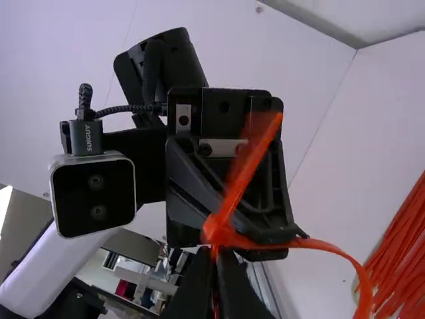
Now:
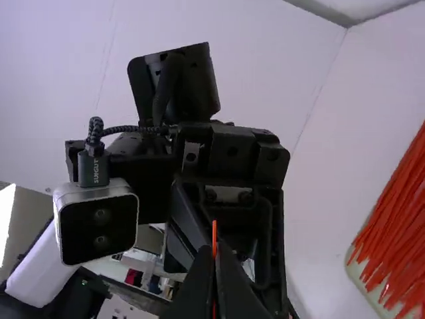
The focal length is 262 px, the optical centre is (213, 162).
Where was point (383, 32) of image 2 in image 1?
[394, 55]
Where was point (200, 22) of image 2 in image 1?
[210, 36]
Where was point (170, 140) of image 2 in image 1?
moved
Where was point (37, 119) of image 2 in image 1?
[40, 123]
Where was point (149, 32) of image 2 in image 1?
hidden
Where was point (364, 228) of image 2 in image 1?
[373, 254]
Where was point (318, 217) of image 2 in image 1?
[323, 239]
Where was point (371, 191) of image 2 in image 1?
[381, 216]
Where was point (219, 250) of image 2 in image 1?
on the gripper
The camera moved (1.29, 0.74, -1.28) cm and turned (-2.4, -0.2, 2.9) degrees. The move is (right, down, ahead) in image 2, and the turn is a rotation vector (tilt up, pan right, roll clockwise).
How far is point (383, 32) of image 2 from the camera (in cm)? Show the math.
Match in image 1: (394, 55)
Lens distortion: small
Corrected for the turn = (394, 55) rotated by (2.4, 0.2, -2.9) degrees = (393, 32)
Parallax in x = 393 - 383 = 10 px
Pixels from centre = 393 - 213 = 180 px
Depth = (focal length × move right - pixels from centre × move ahead) / parallax = (262 × 1.29 - 180 × (-1.28)) / 10 = (337.98 - (-230.4)) / 10 = 568.38 / 10 = 56.8 cm
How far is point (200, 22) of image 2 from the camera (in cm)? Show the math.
Match in image 1: (210, 36)
Lens distortion: small
Corrected for the turn = (210, 36) rotated by (2.4, 0.2, -2.9) degrees = (204, 23)
Parallax in x = 204 - 200 = 4 px, too small to triangulate
Depth ≈ 69.8 cm
